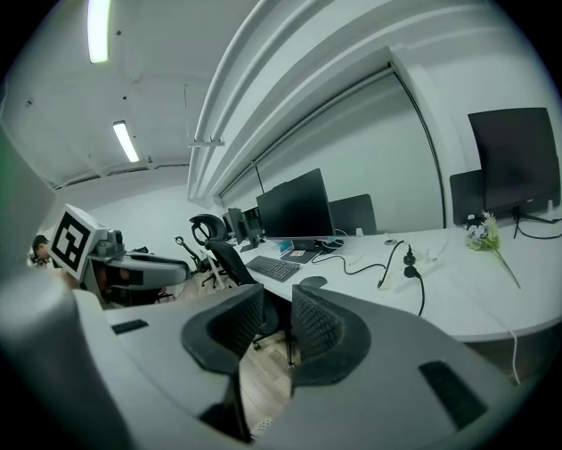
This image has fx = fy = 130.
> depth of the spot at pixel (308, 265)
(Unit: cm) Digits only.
66.7
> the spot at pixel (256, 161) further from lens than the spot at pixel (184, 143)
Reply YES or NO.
NO
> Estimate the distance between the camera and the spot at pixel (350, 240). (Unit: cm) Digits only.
78.0
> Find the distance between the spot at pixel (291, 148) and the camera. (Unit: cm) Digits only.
125.6
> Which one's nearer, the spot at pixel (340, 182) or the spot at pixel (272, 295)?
spot at pixel (272, 295)
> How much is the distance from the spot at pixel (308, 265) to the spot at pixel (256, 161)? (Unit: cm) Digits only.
155.0
